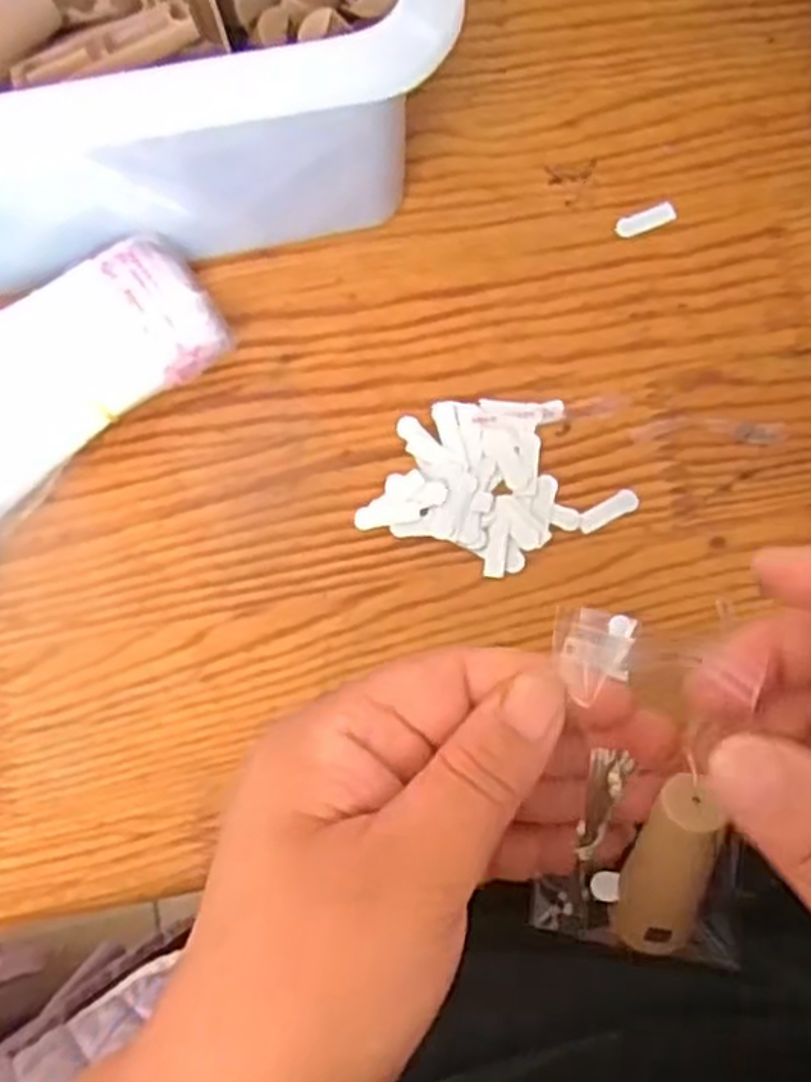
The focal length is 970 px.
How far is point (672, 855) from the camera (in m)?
0.221
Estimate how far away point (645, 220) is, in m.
0.353
